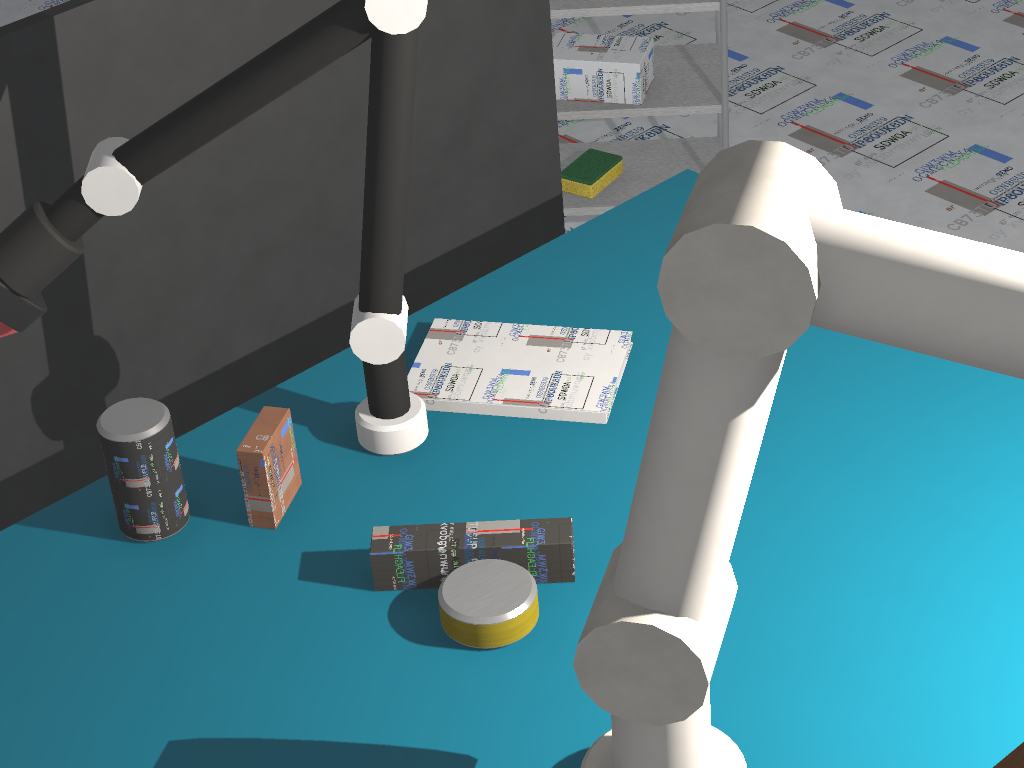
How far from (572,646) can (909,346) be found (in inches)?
22.77

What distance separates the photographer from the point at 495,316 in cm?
220.6

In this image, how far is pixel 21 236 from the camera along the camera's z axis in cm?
192.3

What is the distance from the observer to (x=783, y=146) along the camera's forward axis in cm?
131.8

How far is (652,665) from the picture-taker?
1.464 metres

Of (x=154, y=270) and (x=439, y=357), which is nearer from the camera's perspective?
(x=439, y=357)

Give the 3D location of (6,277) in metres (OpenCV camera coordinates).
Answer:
(-0.465, -0.098, 1.928)

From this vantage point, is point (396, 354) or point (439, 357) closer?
point (396, 354)

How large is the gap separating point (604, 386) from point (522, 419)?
8.8 cm

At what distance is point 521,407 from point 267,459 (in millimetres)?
278

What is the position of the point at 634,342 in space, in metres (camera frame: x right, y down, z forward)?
(0.126, -0.043, 2.146)

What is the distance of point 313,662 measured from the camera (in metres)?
1.778

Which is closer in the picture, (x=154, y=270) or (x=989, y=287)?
(x=989, y=287)

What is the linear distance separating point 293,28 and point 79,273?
35.3 cm

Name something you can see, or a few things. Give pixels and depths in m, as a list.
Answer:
- can (143, 469): 1.880 m

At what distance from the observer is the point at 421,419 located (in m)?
2.010

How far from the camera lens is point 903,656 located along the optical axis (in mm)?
1732

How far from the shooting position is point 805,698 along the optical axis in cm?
169.9
